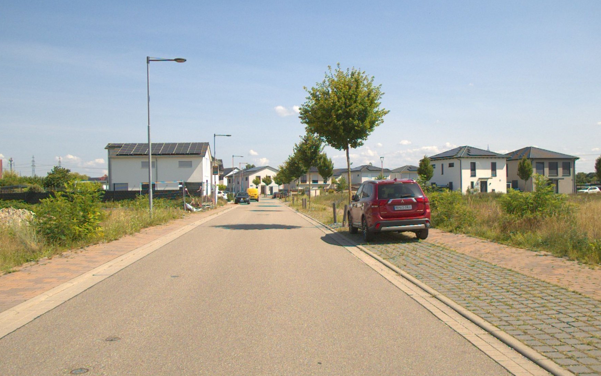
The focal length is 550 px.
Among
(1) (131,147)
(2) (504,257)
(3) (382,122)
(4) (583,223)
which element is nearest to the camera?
(2) (504,257)

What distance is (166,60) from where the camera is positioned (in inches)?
886

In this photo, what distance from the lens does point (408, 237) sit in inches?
633

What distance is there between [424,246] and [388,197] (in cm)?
175

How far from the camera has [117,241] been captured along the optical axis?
1564 cm

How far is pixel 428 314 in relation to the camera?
268 inches

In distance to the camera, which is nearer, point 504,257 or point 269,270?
point 269,270

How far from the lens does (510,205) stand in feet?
55.8

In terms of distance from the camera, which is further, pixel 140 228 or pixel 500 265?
pixel 140 228

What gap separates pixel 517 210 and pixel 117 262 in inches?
453

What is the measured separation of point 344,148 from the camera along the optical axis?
21.9 meters

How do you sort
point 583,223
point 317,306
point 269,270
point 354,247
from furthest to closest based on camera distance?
point 354,247 > point 583,223 > point 269,270 > point 317,306

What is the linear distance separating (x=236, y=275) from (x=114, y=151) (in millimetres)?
63681

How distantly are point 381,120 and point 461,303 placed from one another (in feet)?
50.1

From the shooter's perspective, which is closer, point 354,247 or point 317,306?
point 317,306

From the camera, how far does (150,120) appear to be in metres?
22.5

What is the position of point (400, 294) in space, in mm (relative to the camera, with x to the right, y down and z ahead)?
(1456, 1472, 8037)

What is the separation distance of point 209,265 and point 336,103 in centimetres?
1095

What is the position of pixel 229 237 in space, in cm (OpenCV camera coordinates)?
(-222, 147, 1735)

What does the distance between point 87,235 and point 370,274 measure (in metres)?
8.51

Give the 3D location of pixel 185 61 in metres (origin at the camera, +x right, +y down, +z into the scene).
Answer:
(-4.72, -4.92, 22.65)

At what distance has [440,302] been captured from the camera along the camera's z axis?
7550 mm

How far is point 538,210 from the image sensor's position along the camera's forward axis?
14.0 metres
